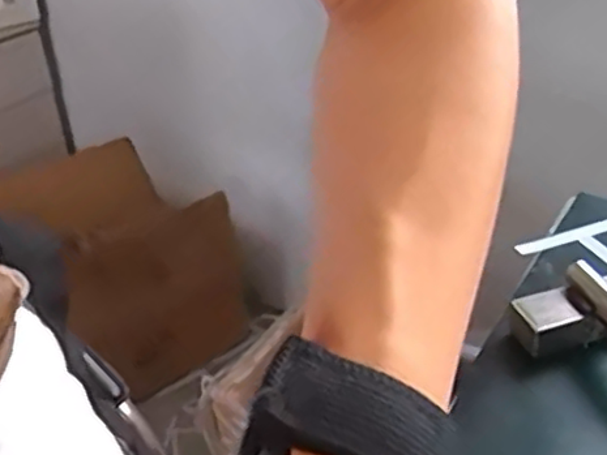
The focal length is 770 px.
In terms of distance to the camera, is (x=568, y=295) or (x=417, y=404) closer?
(x=417, y=404)

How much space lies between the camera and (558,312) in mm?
509

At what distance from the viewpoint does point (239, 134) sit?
1498mm

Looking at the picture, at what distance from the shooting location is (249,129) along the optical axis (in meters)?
1.481

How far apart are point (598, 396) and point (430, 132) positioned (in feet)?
1.167

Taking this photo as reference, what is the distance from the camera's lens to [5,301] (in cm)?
29.5

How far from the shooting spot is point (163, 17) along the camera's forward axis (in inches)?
57.64

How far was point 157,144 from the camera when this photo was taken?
1.596 metres

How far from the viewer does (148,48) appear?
1.508 meters

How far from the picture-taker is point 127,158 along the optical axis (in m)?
1.649

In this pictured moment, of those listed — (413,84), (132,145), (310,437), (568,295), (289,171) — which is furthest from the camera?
(132,145)

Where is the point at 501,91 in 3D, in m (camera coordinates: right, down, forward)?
(0.063, -0.044, 0.239)

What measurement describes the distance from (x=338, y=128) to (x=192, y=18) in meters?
1.250

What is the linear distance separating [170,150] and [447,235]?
1413 millimetres

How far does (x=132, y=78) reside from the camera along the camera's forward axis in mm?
1551

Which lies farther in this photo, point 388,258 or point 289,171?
point 289,171

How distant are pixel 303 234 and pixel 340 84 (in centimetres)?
123.5

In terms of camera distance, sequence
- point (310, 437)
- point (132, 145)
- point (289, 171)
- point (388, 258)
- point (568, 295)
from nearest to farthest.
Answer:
point (310, 437), point (388, 258), point (568, 295), point (289, 171), point (132, 145)

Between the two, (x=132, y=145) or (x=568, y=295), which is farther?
(x=132, y=145)

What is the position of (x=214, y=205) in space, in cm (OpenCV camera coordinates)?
(-15.5, -4.1, 144.1)

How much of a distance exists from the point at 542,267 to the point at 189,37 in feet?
3.328

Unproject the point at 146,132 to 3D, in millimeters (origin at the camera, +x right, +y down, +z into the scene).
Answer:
(-302, -190, 1596)
